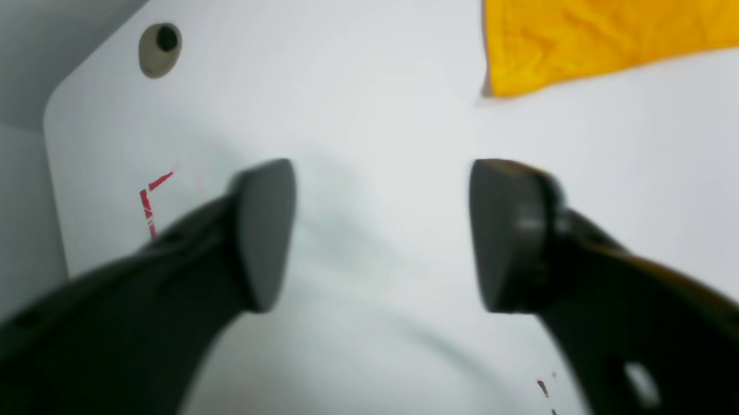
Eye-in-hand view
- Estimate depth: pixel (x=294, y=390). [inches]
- approximately 12.4 inches
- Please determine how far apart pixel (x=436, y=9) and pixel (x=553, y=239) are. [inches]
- approximately 11.0 inches
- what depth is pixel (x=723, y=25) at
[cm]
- approximately 20.7 centimetres
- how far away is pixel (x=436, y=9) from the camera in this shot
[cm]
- approximately 29.6 centimetres
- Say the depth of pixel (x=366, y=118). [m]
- approximately 0.313 metres
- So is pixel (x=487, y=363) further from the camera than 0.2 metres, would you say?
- yes
